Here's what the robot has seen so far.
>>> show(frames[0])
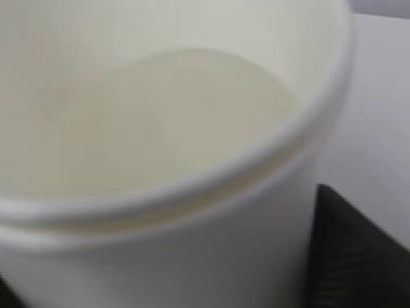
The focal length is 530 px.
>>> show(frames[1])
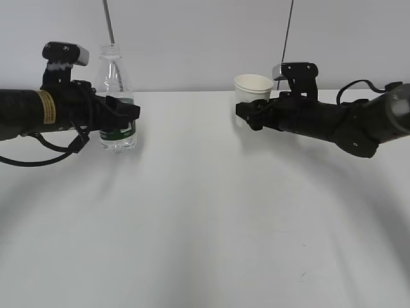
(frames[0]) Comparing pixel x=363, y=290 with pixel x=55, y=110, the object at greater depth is pixel x=55, y=110.
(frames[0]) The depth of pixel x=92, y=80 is 0.12 m.
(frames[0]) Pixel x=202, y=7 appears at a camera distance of 0.11 m.
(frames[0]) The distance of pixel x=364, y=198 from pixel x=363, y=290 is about 0.12 m.
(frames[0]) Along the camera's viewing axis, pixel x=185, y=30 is 0.12 m out.
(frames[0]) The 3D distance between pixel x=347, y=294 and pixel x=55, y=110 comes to 0.07 m.
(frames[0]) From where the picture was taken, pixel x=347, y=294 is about 0.10 m away.
